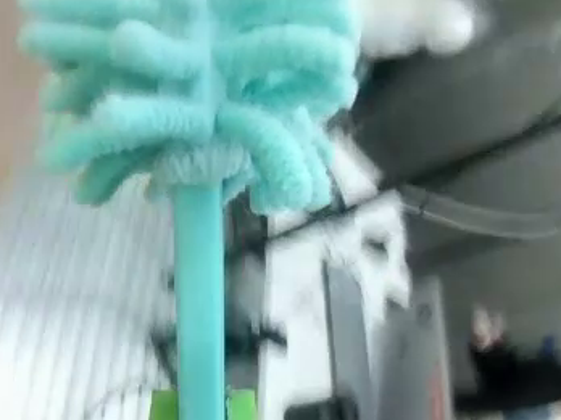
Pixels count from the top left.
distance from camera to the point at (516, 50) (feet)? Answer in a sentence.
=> Measured from the camera, the point at (516, 50) is 11.2 feet away.
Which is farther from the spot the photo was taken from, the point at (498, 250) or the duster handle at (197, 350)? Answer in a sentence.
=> Comparing how far the point at (498, 250) and the duster handle at (197, 350) are from the camera, the farther is the point at (498, 250).
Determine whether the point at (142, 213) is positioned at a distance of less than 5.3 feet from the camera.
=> Yep.
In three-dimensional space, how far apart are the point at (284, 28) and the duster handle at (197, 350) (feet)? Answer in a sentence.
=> The distance separating the point at (284, 28) and the duster handle at (197, 350) is roughly 0.2 feet.
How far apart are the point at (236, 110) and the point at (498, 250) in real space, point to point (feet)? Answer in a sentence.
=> The point at (498, 250) lies at a distance from the point at (236, 110) of about 10.1 feet.
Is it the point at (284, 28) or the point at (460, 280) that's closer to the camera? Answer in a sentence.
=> Of the point at (460, 280) and the point at (284, 28), the one nearer the lens is the point at (284, 28).
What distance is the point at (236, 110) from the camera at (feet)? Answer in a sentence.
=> Seen from the camera, the point at (236, 110) lies at a depth of 0.4 feet.
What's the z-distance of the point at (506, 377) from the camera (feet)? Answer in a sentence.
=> From where the picture was taken, the point at (506, 377) is about 5.3 feet away.
